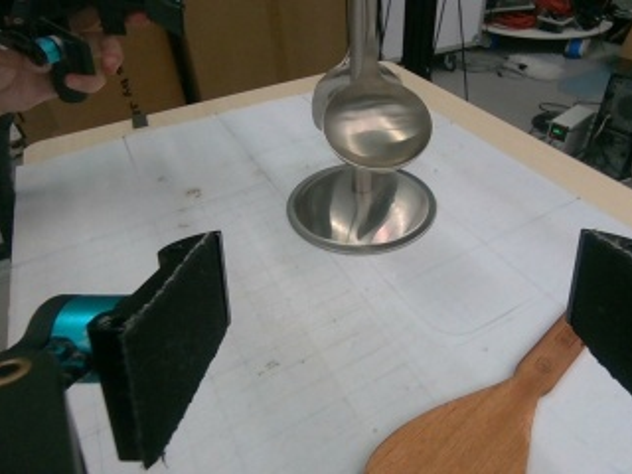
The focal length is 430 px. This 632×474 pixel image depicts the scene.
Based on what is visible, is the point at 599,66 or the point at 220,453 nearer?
the point at 220,453

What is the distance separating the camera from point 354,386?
28.2cm

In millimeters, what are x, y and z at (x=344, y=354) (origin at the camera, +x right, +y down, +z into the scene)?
(21, 82, 301)

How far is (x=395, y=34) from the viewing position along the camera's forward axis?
199.7cm

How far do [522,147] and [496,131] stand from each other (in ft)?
0.155

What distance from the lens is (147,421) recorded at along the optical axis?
0.208 ft

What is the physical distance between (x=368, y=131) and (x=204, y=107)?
0.457 m

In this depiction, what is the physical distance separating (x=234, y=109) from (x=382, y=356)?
1.463 ft

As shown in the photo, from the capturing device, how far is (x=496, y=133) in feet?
1.788

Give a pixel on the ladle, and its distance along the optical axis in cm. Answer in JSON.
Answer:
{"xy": [376, 123], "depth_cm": 27.7}

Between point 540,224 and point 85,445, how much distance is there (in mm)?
393

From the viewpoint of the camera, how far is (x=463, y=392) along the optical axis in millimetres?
271

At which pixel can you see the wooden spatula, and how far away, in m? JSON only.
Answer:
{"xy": [473, 423], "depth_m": 0.247}

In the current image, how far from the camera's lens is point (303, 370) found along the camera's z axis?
11.60 inches

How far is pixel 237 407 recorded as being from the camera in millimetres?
279

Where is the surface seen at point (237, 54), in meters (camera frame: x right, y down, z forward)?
(-0.307, -0.728, 1.737)

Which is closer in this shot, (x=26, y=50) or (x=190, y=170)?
(x=26, y=50)

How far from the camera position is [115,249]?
1.338ft

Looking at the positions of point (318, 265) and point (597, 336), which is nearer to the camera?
point (597, 336)
